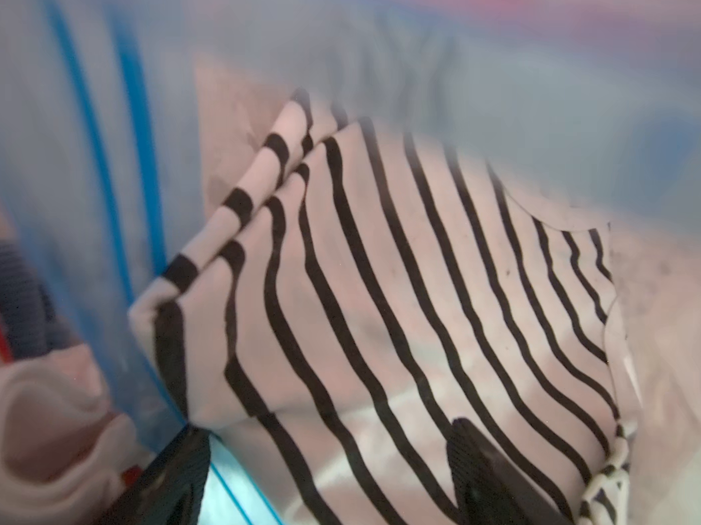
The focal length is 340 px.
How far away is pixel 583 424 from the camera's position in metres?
0.188

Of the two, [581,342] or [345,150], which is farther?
[581,342]

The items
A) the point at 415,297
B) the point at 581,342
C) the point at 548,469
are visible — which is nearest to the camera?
the point at 415,297

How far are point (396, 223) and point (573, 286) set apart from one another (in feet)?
0.398

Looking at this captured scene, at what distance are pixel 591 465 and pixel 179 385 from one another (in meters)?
0.207

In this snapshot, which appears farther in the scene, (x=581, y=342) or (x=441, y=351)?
(x=581, y=342)

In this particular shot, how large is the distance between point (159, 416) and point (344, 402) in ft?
0.199

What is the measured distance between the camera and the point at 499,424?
0.535 feet

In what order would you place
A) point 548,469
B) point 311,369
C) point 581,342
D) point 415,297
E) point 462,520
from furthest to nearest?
point 581,342, point 548,469, point 415,297, point 311,369, point 462,520

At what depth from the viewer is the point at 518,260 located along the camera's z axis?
0.588 feet

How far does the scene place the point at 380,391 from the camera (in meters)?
0.131

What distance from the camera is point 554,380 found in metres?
0.186

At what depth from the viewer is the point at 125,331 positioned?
0.309 ft

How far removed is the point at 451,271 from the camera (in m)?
0.158

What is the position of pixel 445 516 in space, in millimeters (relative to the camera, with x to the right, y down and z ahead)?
(36, 93, 137)

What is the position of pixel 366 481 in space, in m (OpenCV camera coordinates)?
(0.005, 0.073, 0.124)

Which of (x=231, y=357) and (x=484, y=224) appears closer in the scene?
(x=231, y=357)

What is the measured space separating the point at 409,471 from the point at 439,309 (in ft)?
0.202

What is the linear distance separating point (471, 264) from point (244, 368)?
0.112 m

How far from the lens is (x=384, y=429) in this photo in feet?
0.426

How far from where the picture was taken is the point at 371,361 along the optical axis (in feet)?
0.432

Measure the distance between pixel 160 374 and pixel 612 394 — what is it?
234 millimetres

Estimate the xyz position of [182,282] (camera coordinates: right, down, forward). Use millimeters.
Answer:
(-50, 5, 96)
